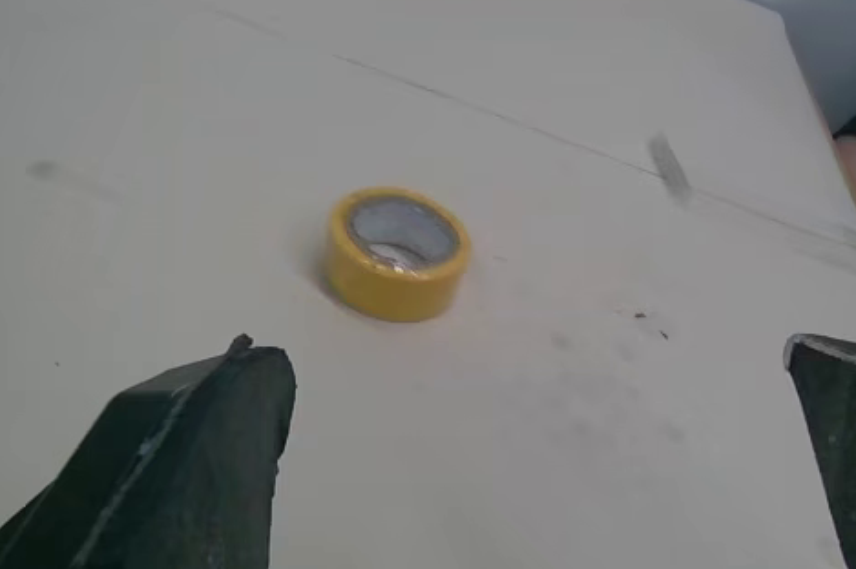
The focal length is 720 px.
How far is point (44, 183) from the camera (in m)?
0.232
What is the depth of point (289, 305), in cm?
22.7
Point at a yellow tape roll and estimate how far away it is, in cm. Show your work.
Location: (396, 247)
Endpoints: (326, 247), (466, 262)
Size in pixels = √((466 − 326)² + (262 − 247)²) = 141 px
Physical size ≈ 4.5 cm
Distance from the camera = focal length × physical size / size in pixels = 720 × 4.5 / 141 = 23.0 cm
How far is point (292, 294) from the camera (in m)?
0.230
